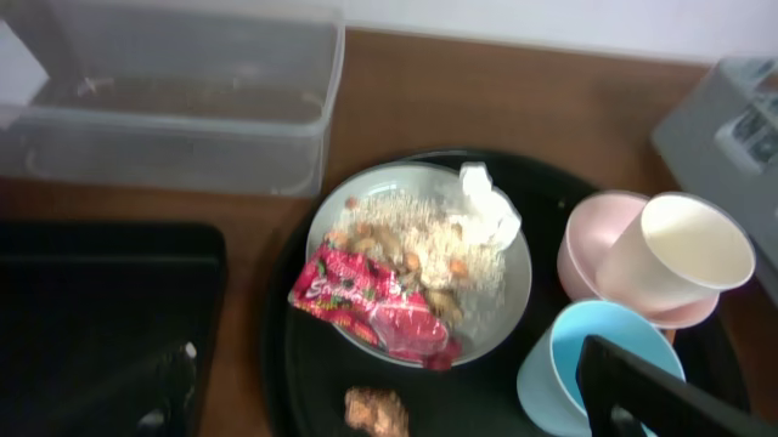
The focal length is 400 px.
1. Which way in the image, up or down, should the robot move the round tray located at (460, 401) to put it at the red wrapper?
A: up B: down
A
2. I'm curious, is the red wrapper wider than 3 cm?
A: Yes B: No
A
3. in the photo, does the red wrapper have to go down or up to get to the white plate located at (417, 177)?
A: up B: down
A
